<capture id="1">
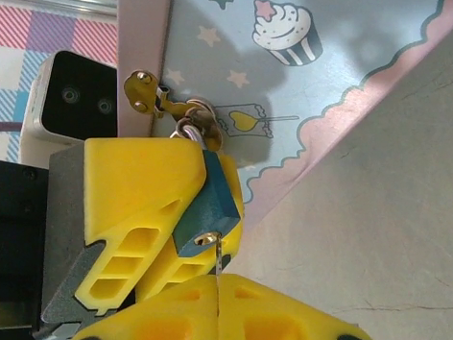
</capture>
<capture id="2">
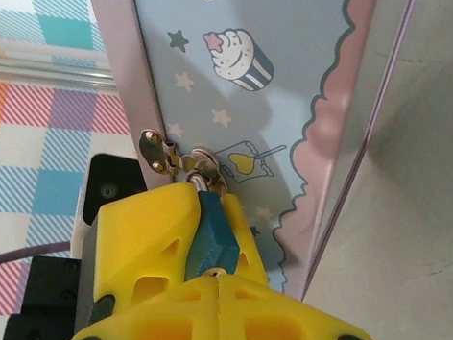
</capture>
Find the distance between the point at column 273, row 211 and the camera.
13.3 cm

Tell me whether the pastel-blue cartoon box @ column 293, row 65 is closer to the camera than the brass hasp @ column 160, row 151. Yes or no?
Yes

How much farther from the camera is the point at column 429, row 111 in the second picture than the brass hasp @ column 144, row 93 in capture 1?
7.3 cm

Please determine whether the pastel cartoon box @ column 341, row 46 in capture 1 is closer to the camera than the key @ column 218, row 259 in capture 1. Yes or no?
Yes

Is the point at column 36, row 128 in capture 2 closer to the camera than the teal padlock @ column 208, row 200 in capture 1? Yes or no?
No

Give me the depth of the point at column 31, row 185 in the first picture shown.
14.8 cm

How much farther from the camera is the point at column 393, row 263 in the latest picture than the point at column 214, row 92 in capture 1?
10.1 cm

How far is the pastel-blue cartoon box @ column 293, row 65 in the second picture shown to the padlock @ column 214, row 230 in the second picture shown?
4.9 cm

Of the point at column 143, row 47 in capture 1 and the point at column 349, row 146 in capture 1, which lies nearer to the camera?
The point at column 143, row 47 in capture 1

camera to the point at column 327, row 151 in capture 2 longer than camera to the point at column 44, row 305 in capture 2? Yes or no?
No

